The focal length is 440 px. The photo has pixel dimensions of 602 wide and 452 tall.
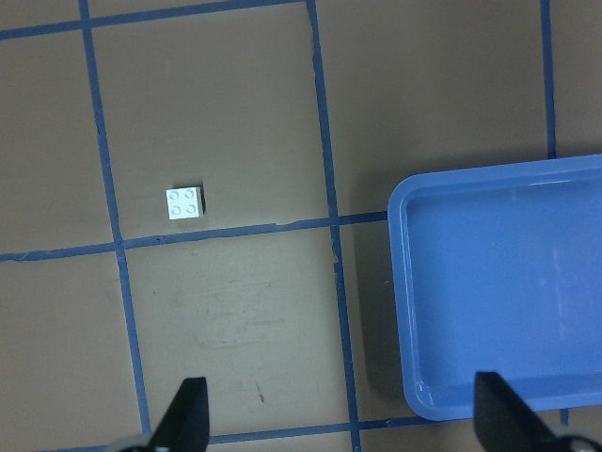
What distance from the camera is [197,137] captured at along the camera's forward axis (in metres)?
0.474

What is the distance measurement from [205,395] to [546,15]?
0.506 metres

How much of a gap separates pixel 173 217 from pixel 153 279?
80 mm

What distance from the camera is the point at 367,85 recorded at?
46.6 cm

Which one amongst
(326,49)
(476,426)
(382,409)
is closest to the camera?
(476,426)

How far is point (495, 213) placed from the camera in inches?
18.66

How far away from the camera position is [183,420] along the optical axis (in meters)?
0.119

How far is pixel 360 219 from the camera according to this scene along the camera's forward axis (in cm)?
48.1

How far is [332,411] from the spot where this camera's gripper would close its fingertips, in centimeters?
37.6

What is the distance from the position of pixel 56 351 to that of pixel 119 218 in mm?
173

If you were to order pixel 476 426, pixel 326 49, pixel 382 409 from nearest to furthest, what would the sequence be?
pixel 476 426, pixel 326 49, pixel 382 409

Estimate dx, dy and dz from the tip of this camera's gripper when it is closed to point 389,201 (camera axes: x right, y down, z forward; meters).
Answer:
(0.076, -0.084, 0.284)

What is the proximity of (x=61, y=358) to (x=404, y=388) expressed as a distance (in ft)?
1.279

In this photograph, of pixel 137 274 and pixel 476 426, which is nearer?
pixel 476 426

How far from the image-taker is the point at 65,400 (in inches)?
19.98

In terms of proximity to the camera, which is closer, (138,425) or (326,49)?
(326,49)

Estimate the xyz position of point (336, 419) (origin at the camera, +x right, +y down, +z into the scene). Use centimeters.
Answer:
(3.8, 22.1, 50.3)

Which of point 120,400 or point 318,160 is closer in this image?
point 318,160

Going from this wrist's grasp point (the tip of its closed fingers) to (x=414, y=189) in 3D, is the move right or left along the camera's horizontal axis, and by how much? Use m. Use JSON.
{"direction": "right", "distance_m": 0.100}

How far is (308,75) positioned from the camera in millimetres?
466

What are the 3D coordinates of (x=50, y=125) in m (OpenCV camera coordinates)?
(-0.277, -0.112, 0.476)

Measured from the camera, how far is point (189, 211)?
46.3cm

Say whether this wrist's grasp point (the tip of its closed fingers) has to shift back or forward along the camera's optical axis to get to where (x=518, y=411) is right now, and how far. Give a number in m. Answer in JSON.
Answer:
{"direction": "back", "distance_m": 0.043}

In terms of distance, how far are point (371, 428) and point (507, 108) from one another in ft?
1.269

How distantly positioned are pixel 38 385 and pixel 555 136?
25.40 inches

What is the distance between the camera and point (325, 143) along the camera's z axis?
473 millimetres

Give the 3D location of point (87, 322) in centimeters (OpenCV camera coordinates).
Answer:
(-24.7, 10.8, 49.8)
